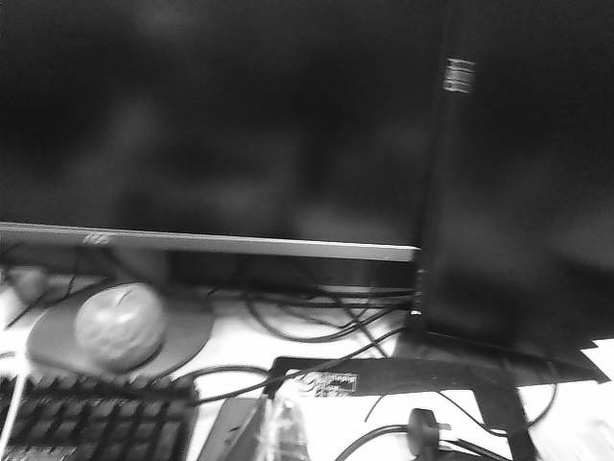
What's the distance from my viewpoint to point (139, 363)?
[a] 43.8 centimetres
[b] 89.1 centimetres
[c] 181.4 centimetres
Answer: [a] 43.8 centimetres
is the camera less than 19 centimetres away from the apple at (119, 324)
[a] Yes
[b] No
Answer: [b] No
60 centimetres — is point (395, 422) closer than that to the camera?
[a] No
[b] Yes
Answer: [b] Yes
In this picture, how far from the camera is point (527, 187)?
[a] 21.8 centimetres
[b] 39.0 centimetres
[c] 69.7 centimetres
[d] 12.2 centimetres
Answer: [b] 39.0 centimetres
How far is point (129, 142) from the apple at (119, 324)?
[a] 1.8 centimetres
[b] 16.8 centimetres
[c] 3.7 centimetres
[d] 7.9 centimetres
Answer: [b] 16.8 centimetres
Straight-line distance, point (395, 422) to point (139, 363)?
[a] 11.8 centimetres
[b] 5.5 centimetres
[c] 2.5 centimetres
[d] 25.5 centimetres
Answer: [d] 25.5 centimetres
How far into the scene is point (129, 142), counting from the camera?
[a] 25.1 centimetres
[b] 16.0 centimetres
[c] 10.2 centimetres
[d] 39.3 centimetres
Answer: [d] 39.3 centimetres
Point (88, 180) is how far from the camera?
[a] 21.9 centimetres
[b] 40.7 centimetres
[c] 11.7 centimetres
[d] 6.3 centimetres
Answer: [b] 40.7 centimetres
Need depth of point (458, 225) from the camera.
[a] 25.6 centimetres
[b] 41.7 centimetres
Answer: [b] 41.7 centimetres
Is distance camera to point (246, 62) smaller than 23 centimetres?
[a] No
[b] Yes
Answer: [a] No
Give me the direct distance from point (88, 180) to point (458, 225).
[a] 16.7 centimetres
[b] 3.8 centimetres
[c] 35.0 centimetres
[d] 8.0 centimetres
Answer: [c] 35.0 centimetres
